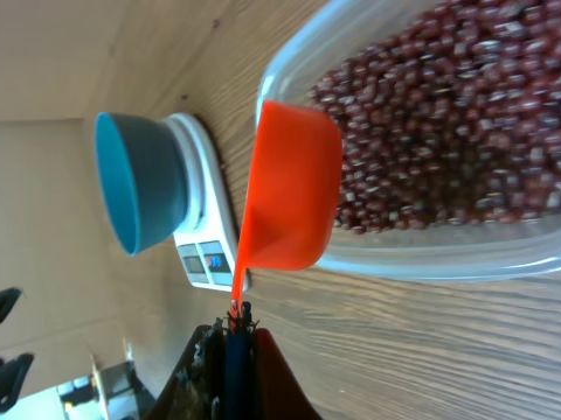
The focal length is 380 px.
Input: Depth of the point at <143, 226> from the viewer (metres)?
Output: 0.370 metres
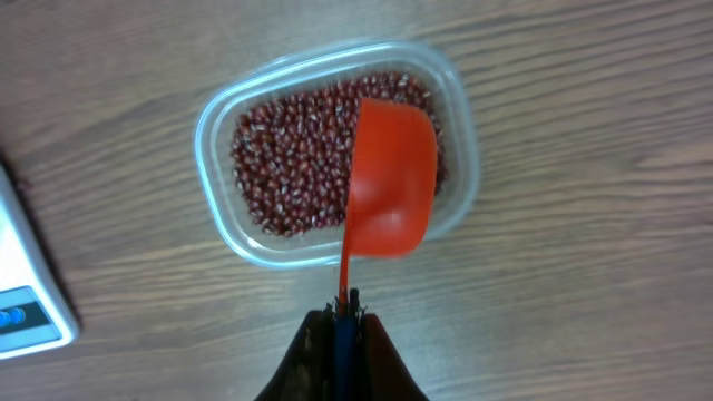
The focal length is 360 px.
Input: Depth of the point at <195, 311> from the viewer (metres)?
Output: 0.311 metres
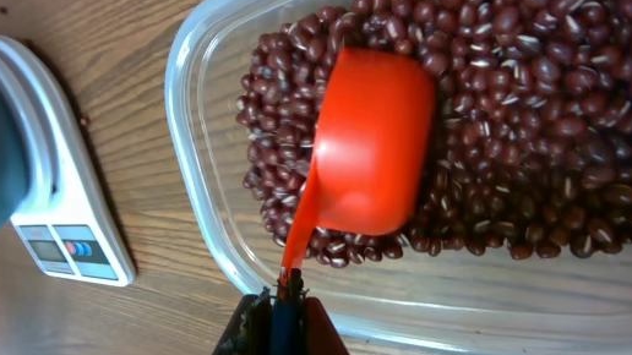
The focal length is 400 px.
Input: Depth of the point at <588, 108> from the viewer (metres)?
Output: 0.110 metres
